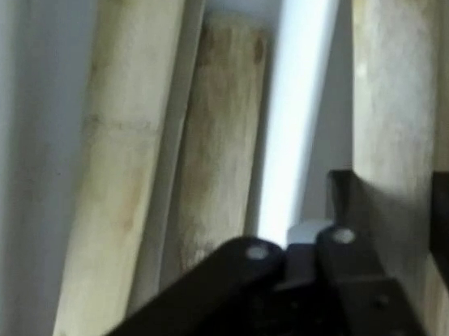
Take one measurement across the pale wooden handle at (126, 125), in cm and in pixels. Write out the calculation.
Physical span ≈ 2.3 cm
Endpoints: (84, 120), (161, 130)
Apparent span = √((161 − 84)² + (130 − 120)²) = 78 px
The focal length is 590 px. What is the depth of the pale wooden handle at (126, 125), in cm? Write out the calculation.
Distance = focal length × physical span / apparent span = 590 × 2.3 / 78 = 17.4 cm
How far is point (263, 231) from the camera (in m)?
0.200
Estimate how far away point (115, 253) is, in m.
0.184
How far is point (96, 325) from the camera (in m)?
0.185
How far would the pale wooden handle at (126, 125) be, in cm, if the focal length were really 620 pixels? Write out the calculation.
Distance = focal length × physical span / apparent span = 620 × 2.3 / 78 = 18.3 cm
